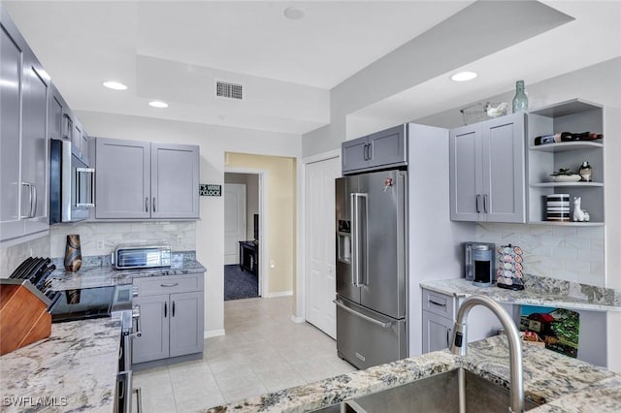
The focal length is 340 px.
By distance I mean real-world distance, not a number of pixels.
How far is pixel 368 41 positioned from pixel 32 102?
2.35m

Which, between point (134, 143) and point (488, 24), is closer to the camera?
point (488, 24)

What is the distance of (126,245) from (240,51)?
2291 millimetres

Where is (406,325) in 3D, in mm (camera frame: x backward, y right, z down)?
(-2740, 760, 946)

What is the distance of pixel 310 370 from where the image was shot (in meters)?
3.22

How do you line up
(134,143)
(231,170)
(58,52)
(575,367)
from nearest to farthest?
(575,367) < (58,52) < (134,143) < (231,170)

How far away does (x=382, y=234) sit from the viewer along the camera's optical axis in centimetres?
287

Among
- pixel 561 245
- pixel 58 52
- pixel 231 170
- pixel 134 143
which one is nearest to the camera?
pixel 58 52

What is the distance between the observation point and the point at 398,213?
273 centimetres

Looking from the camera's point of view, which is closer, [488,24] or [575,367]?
[575,367]

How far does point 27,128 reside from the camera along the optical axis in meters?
1.37

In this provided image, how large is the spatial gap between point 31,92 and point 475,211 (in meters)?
2.87

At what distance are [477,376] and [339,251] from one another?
2.28 metres

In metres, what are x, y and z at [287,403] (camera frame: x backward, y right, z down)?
(-0.99, -0.07, 0.57)

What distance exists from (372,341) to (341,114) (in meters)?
2.33

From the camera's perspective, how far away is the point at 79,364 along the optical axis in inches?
54.7

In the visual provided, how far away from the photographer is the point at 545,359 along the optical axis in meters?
1.33

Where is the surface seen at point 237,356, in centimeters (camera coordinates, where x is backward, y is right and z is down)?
(-353, -75, 153)

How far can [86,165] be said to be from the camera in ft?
8.36

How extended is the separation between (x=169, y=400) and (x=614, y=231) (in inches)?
134

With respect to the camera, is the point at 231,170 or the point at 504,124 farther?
the point at 231,170

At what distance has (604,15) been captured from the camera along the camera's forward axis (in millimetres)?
1741

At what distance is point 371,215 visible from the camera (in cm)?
298
